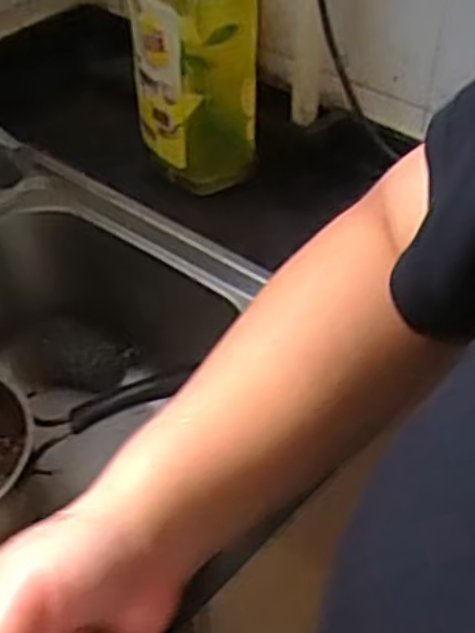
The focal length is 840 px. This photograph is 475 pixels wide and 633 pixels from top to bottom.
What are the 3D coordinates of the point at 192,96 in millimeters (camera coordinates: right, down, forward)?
(-40, -188, 768)

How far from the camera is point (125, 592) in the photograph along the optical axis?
306 mm

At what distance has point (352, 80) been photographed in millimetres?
840

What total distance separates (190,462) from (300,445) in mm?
52

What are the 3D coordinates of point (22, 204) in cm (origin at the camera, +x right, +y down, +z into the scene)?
(-20.8, -10.4, 83.0)

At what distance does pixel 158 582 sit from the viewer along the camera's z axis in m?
0.319

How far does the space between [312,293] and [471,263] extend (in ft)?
0.328

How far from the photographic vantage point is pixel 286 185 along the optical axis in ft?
2.734

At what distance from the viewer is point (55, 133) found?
1.053 meters

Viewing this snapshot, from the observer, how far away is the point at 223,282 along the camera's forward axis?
28.99 inches

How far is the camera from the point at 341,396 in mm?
365

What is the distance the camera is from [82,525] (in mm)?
308

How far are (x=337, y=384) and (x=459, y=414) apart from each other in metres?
0.129

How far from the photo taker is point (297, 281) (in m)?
0.398

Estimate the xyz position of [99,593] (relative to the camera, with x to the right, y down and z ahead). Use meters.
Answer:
(-0.050, 0.101, 0.295)

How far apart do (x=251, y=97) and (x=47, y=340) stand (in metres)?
0.327
